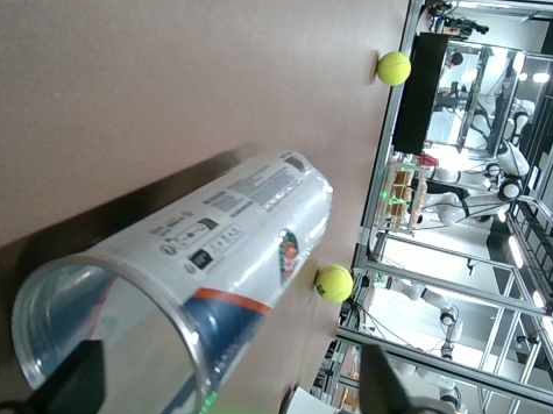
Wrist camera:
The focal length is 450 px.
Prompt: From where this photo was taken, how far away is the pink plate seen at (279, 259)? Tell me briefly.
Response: I can't find the pink plate in this picture.

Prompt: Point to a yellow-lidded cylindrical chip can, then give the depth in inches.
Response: There isn't a yellow-lidded cylindrical chip can in this view.

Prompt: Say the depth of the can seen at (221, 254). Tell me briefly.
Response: Estimated at 6.9 inches.

